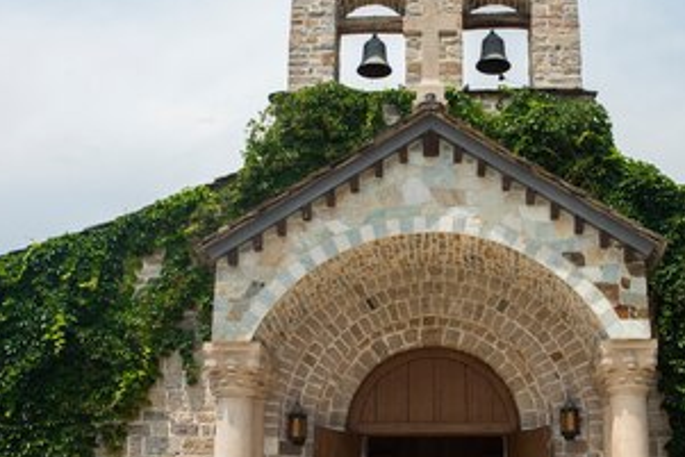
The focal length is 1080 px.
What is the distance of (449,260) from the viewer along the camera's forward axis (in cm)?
1286

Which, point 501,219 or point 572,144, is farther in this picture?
point 572,144

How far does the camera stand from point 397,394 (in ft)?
43.8

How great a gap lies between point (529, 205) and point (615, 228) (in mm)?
989

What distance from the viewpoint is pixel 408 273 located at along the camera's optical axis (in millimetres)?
13206

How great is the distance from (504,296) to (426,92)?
3.24 m

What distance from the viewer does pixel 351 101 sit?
577 inches

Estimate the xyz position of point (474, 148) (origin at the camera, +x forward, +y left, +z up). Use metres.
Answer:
(12.06, -1.49, 0.90)

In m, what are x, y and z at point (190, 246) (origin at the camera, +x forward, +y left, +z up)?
(14.08, 1.95, -0.24)

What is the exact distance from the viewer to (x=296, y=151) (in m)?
14.5

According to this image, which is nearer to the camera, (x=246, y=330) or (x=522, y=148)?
(x=246, y=330)

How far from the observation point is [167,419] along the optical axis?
1337cm

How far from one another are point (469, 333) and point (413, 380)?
93cm

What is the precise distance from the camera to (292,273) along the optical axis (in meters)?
11.9

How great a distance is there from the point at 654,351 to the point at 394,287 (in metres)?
3.43

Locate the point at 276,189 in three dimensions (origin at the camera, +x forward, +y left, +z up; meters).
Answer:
(14.41, 0.87, 0.51)

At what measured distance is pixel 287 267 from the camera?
11975 millimetres

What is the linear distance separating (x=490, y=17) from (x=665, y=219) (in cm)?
408

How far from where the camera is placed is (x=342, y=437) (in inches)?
514

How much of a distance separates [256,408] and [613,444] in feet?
12.7
